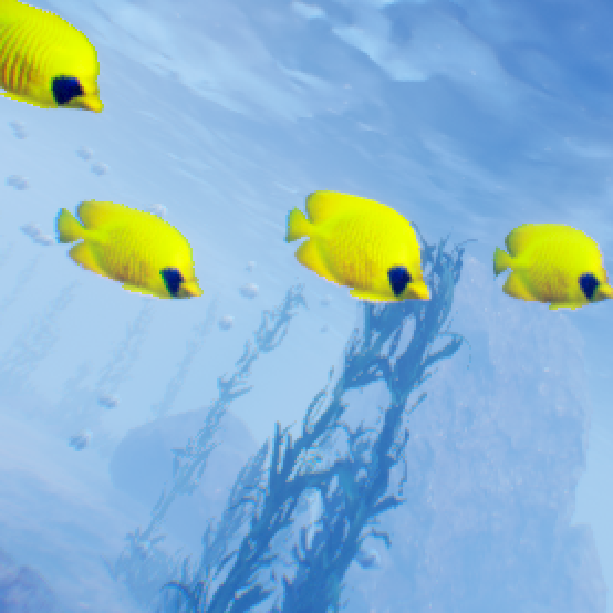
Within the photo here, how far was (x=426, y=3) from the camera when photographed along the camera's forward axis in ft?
45.0

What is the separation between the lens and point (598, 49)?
1211 centimetres

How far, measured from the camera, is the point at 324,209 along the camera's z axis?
143 inches

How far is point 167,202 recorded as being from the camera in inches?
1846

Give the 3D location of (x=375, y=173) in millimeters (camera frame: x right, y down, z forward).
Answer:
(2404, -4646, 24164)

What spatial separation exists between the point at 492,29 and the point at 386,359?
7.51m

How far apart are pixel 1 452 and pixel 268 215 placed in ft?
53.8

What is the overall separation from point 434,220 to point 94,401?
22.9 meters

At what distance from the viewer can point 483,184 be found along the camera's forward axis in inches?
805

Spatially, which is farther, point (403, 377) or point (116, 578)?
point (116, 578)

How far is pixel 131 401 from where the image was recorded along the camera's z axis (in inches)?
3106

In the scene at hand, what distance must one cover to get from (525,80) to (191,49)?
1201 cm

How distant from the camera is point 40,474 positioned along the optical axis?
24888mm

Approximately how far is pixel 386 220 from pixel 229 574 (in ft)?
24.5

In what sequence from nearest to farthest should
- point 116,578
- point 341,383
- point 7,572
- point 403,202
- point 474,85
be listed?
point 341,383 < point 7,572 < point 474,85 < point 116,578 < point 403,202

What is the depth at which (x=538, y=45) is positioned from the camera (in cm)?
1297

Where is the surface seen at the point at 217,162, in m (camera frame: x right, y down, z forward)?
(-3.79, -6.66, 32.76)

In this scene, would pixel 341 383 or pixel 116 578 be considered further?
pixel 116 578

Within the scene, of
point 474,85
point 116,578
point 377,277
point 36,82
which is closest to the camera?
point 36,82

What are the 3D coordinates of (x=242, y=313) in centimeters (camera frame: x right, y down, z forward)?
(-641, 1, 8402)

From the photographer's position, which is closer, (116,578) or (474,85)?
(474,85)

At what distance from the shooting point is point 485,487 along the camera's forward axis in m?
25.3

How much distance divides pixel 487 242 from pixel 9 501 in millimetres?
15542
